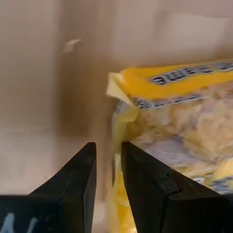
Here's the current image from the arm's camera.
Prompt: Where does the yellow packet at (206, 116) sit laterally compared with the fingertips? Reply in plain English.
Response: For the fingers to line up with the yellow packet at (206, 116), the hand should shift 4.4 centimeters to the right.

